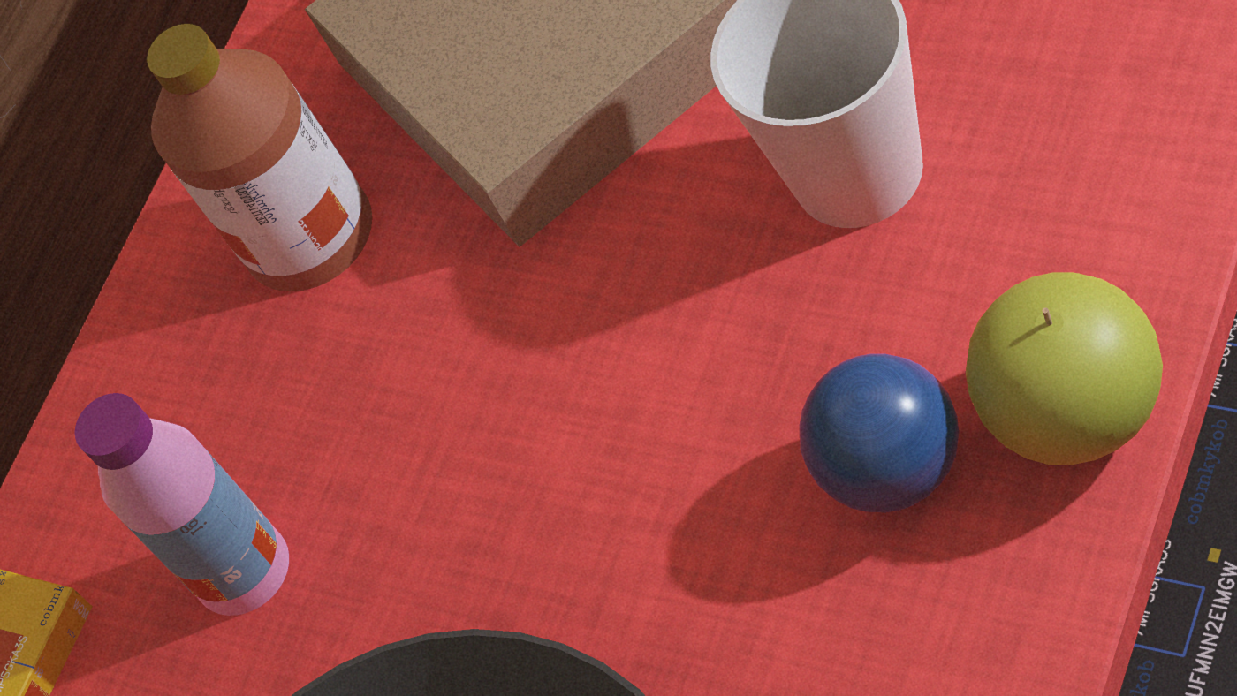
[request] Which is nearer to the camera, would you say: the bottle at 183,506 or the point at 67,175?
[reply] The bottle at 183,506
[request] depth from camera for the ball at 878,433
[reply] Around 3.6 feet
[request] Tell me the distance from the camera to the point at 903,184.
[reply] Around 4.0 feet
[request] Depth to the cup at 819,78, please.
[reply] Around 4.1 feet
